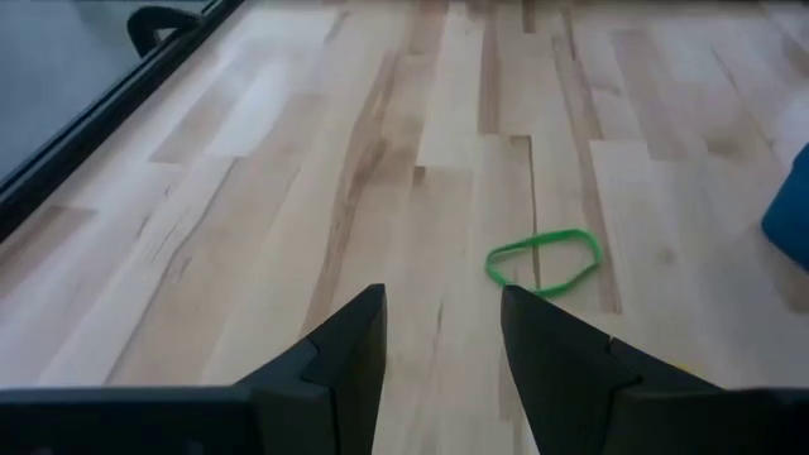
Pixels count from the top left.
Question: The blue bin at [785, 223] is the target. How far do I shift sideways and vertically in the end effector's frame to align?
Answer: right: 8.2 inches and down: 0.8 inches

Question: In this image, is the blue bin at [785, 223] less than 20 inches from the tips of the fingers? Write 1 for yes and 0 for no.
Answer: 1

